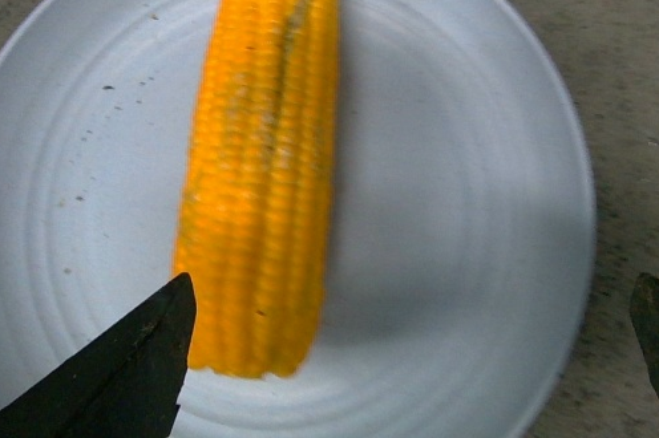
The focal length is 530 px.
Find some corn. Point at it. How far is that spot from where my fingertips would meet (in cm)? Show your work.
Where the fingertips would meet: pixel (399, 286), depth ≈ 10.0 cm
Corn: pixel (255, 202), depth ≈ 15.4 cm
Forward = object depth - fingertip depth = 15.4 - 10.0 = 5.4 cm
Right of the fingertips ≈ -3.8 cm
Down from the fingertips ≈ -1.3 cm
Total distance = √(forward² + right² + down²) = √(5.4² + (-3.8)² + (-1.3)²) = 6.7 cm
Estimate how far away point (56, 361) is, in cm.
18.9
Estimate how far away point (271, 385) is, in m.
0.188
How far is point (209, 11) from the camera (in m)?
0.212
